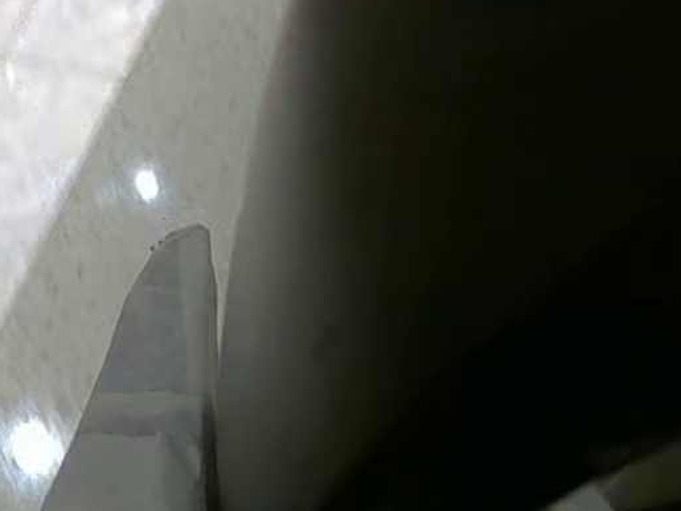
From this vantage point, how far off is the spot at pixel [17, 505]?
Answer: approximately 8.5 inches
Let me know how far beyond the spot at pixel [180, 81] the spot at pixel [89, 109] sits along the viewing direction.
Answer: approximately 44.6 inches
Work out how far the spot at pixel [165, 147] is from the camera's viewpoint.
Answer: approximately 11.4 inches
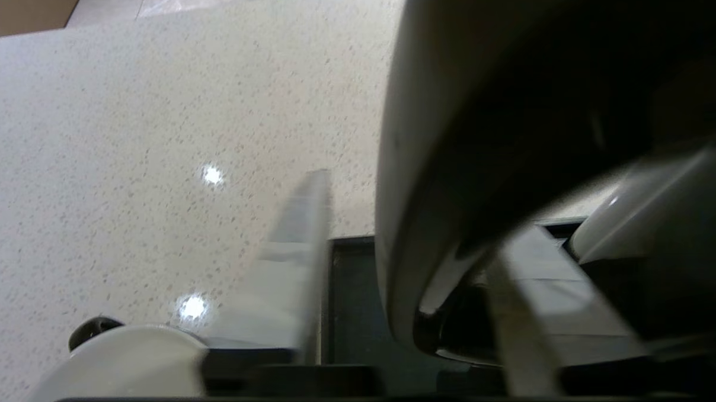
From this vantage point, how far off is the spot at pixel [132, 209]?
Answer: approximately 12.5 inches
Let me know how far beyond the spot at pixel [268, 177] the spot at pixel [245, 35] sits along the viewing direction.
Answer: approximately 3.8 inches
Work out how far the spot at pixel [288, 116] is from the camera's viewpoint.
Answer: approximately 13.9 inches
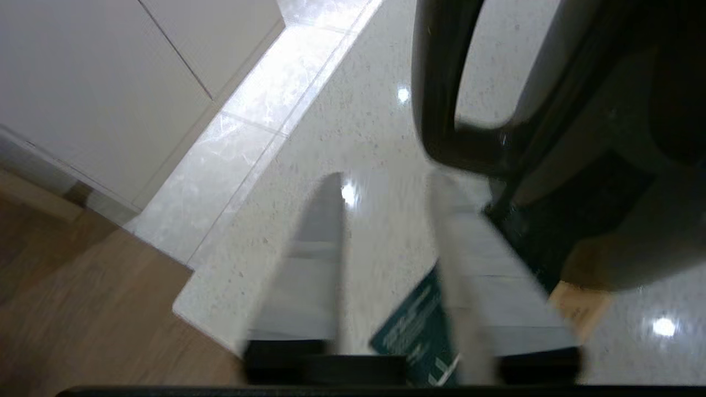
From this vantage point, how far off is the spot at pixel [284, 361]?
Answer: approximately 2.8 inches
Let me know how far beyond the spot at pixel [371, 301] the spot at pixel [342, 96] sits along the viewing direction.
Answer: approximately 3.4 inches
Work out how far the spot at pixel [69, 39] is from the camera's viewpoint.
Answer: approximately 37.7 inches
